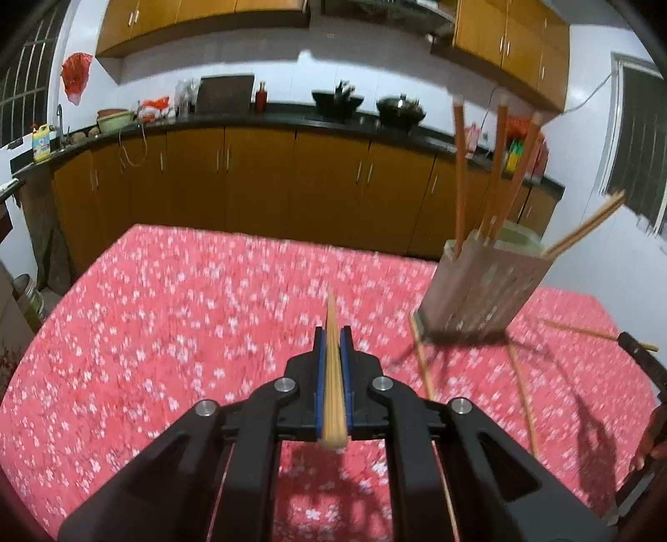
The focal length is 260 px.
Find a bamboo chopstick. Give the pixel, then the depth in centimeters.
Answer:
[332,375], 8.9 centimeters

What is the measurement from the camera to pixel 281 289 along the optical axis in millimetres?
317

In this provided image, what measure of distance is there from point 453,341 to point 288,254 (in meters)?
0.26

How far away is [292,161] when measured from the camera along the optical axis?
48.44 inches

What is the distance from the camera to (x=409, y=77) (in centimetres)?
139.1

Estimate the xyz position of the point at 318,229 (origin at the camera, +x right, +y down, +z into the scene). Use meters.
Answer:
(-0.081, -0.244, 1.477)

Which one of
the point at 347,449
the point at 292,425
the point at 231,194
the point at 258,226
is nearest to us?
the point at 292,425

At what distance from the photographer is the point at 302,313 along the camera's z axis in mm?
291

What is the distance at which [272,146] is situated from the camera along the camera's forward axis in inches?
46.37

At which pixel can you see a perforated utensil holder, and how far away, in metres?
[480,288], 0.229 metres

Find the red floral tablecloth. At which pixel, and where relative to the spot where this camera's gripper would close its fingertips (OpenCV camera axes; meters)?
(167, 334), offset (-0.176, 0.032, 0.096)

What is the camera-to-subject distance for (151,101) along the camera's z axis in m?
1.26

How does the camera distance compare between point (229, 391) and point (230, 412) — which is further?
point (229, 391)

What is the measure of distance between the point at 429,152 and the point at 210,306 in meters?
1.35

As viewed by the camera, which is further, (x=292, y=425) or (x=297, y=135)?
(x=297, y=135)

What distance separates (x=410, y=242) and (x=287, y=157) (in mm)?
892

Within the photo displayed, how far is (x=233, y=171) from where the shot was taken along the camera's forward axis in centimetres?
123.3

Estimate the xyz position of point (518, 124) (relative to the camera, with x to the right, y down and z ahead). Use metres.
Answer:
(1.504, -1.195, 1.394)

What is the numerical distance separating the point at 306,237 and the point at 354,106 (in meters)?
0.84

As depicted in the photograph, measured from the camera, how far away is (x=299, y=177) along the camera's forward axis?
4.215ft
